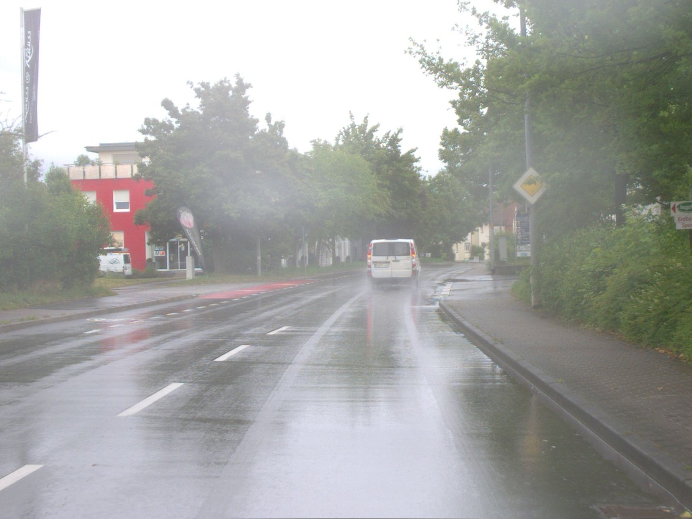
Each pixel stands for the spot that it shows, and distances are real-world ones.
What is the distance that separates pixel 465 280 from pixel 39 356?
12.4 meters

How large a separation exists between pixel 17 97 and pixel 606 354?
68.6 ft

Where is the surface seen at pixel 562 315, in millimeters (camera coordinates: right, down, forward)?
(4161, 1060, 28413)

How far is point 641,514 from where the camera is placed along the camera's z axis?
8515 millimetres

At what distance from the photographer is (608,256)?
2528 cm

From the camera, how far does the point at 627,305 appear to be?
72.8ft

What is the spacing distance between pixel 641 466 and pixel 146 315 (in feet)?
74.0

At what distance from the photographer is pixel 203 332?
6719 cm

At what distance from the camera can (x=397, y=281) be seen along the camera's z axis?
2104 inches

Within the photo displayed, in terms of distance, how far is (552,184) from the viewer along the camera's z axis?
3078 centimetres

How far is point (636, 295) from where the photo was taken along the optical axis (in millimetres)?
21770

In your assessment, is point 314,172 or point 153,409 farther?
point 314,172

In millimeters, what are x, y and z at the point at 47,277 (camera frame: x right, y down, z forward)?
(-7784, 478, 38670)

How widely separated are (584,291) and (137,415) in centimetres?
1399

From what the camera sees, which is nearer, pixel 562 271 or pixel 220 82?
pixel 562 271

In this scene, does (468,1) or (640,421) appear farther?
(468,1)

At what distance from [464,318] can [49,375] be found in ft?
41.6

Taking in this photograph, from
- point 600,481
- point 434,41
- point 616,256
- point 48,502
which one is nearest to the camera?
point 48,502

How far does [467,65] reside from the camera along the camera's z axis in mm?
33163

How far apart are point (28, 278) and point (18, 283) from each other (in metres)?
0.39

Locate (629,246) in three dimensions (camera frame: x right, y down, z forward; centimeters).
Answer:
(460, -21, 2403)

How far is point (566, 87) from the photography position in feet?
61.0

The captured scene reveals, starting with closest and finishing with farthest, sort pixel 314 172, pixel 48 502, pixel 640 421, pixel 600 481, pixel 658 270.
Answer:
pixel 48 502 → pixel 640 421 → pixel 658 270 → pixel 600 481 → pixel 314 172
